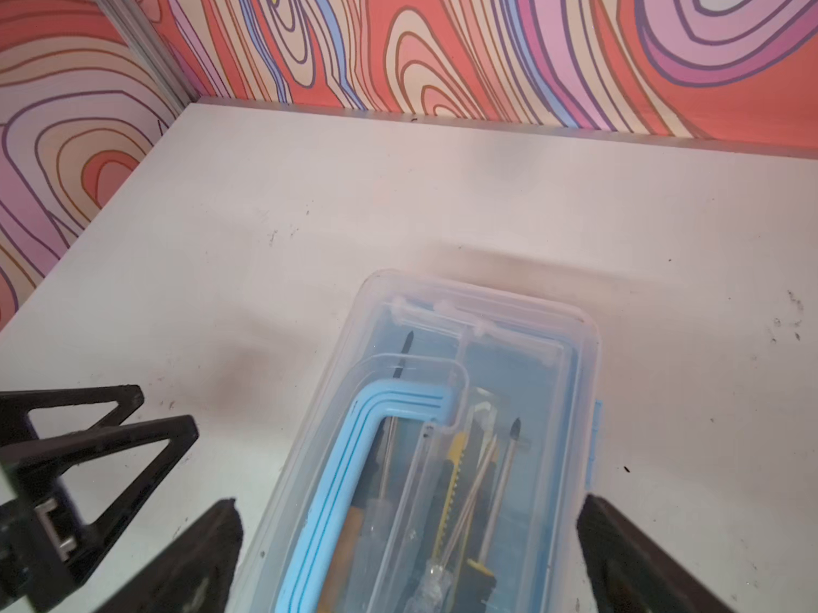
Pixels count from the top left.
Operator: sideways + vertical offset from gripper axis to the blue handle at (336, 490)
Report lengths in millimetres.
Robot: To center the blue handle at (336, 490) on the tool axis, the gripper moves 32 millimetres left and 66 millimetres down.
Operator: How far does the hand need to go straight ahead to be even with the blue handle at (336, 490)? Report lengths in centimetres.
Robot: Estimated 6.1 centimetres.
